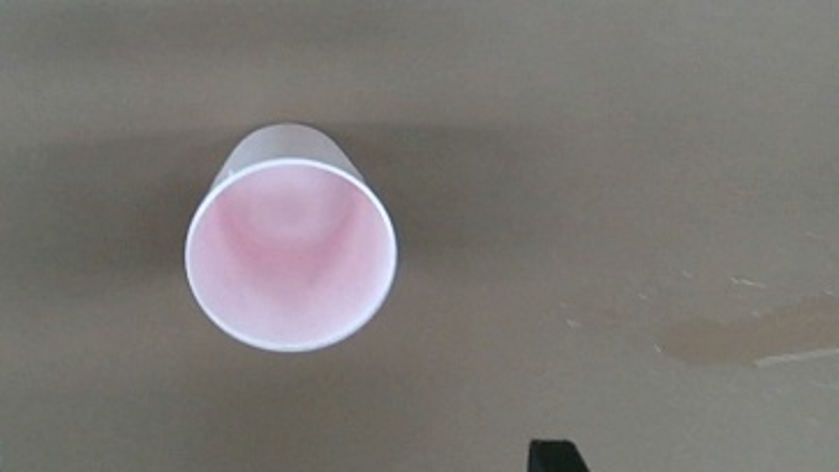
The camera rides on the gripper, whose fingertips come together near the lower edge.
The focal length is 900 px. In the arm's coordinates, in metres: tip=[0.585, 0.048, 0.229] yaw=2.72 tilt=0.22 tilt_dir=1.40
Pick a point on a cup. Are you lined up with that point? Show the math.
Cup: pixel (290, 237)
Going straight down, the gripper lands at: (269, 102)
Error right in the picture ≈ 0.006 m
Error up in the picture ≈ -0.061 m
Picture right, in the arm's axes = (cos(yaw), sin(yaw)) = (cos(2.72), sin(2.72)) = (-0.912, 0.409)
Picture up, in the arm's axes = (-sin(yaw), cos(yaw)) = (-0.409, -0.912)
Move = error right × picture right + error up × picture up = 0.006 × (-0.912, 0.409) + (-0.061) × (-0.409, -0.912) = (0.019, 0.058) m
New position = tip + move = (0.585, 0.048) + (0.019, 0.058) = (0.604, 0.106) m
Length of the move = √(0.019² + 0.058²) = 0.061 m
Lined up (within 0.02 m)? 0.061 ≥ 0.02, so no
